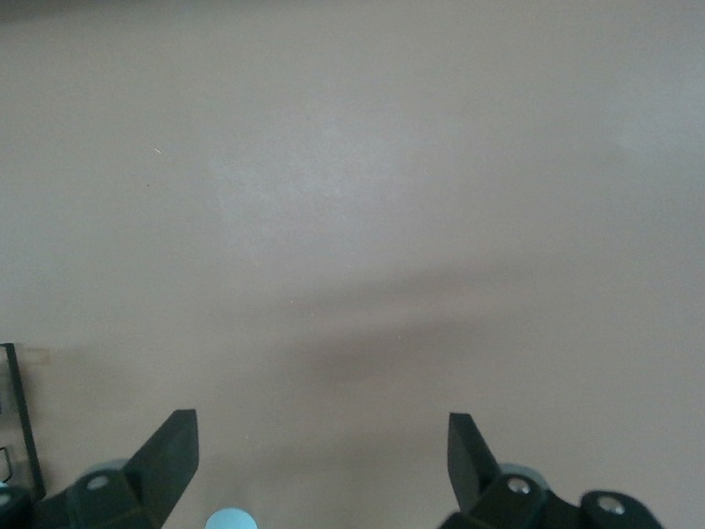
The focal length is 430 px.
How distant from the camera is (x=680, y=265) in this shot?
58.3 cm

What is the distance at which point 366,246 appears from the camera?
570 millimetres

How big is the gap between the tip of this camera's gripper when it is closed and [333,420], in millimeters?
457

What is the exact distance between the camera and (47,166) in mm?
551

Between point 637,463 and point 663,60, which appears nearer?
point 663,60

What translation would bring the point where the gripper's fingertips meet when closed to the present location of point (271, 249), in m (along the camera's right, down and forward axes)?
(-0.101, -0.082, 0.404)

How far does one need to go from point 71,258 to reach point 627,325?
76.4 centimetres

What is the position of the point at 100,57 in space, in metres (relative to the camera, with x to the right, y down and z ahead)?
(-0.325, -0.266, 0.539)

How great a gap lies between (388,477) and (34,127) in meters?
0.67

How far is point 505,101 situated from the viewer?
0.56 metres

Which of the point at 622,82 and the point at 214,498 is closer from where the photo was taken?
the point at 622,82

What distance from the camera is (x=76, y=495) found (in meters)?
0.10

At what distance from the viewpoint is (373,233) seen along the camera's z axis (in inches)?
22.40

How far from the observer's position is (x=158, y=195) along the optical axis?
55.8 cm

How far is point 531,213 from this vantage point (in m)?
0.57

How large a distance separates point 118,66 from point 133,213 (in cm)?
18.7

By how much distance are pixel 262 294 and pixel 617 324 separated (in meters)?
0.49

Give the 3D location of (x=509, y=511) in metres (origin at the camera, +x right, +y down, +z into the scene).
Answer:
(0.035, 0.056, 0.096)

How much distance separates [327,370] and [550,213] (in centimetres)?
37.0

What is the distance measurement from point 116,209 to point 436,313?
0.45m

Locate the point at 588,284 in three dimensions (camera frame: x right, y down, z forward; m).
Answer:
(0.321, 0.026, 0.583)

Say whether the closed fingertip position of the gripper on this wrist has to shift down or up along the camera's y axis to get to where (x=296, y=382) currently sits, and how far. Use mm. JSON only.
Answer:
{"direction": "down", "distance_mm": 101}

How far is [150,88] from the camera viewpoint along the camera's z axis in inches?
21.42

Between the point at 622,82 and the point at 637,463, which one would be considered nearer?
the point at 622,82

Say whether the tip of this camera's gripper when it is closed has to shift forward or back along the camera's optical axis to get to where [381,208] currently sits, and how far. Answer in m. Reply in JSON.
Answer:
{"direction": "forward", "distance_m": 0.402}
